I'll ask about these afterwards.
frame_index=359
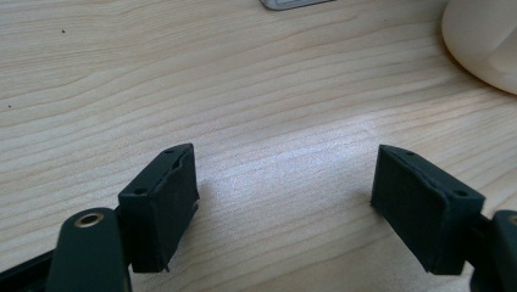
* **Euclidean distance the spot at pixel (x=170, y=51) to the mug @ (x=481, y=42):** 156 mm
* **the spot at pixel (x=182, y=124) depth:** 122 mm
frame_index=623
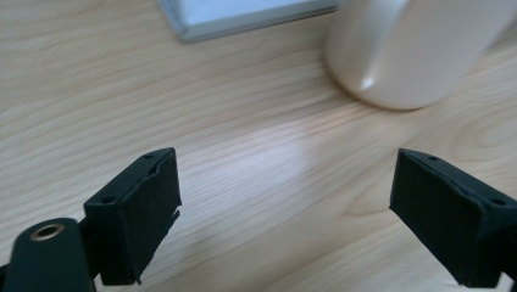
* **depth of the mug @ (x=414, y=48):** 127 mm
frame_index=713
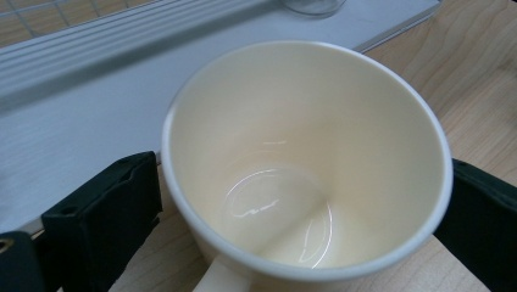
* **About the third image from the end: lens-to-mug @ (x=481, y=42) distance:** 124 mm
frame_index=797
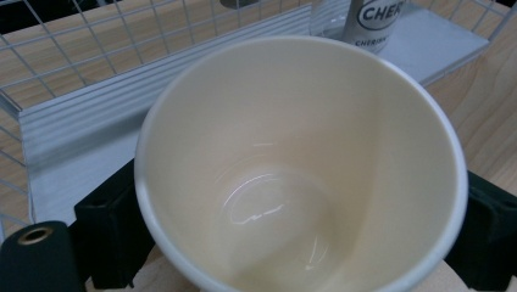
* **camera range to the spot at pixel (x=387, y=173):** 90 mm
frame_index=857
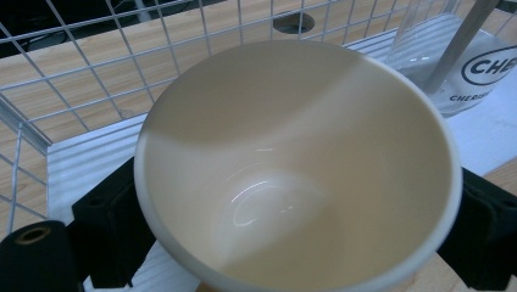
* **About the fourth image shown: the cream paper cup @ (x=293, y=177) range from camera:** 135 mm
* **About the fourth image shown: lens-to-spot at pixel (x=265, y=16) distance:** 299 mm
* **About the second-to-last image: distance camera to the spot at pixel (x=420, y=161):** 78 mm
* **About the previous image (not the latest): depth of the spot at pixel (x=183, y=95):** 83 mm
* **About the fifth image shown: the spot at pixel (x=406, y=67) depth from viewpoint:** 173 mm
